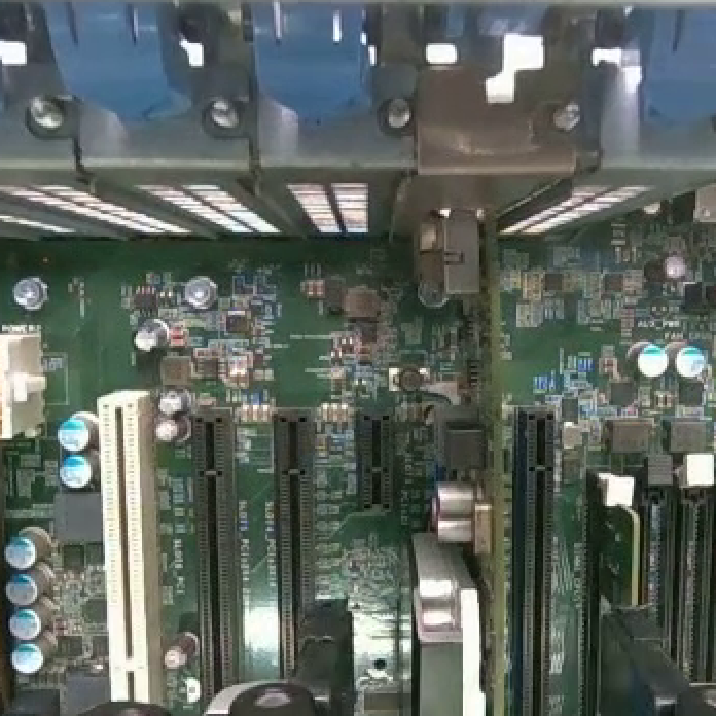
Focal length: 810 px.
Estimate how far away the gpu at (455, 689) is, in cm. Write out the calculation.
Physical size: about 1.1 cm
Edge pixels: (416, 689), (480, 689)
Apparent size = 480 - 416 = 64 px
Distance from the camera = focal length * physical size / apparent size = 810 * 1.1 / 64 = 13.9 cm
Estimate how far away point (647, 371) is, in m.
0.204
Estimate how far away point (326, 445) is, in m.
0.210
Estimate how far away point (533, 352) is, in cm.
21.1
